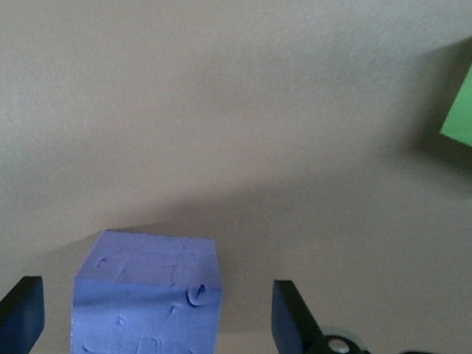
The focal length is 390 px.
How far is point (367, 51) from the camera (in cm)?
20.1
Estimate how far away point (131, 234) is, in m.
0.210
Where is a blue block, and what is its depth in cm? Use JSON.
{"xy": [147, 294], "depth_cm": 15.8}
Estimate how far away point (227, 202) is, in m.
0.212
